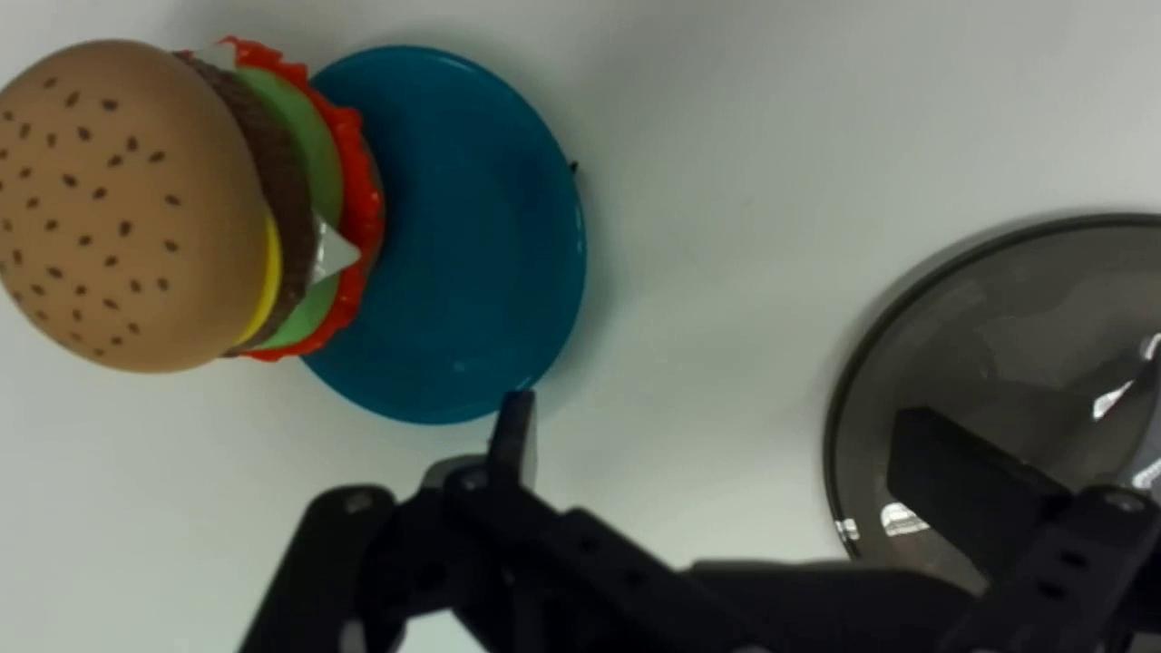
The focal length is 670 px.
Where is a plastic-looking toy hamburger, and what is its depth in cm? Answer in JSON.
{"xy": [191, 202], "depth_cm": 12.4}
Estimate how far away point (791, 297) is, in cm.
16.7
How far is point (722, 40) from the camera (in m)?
0.16
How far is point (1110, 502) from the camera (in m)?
0.12
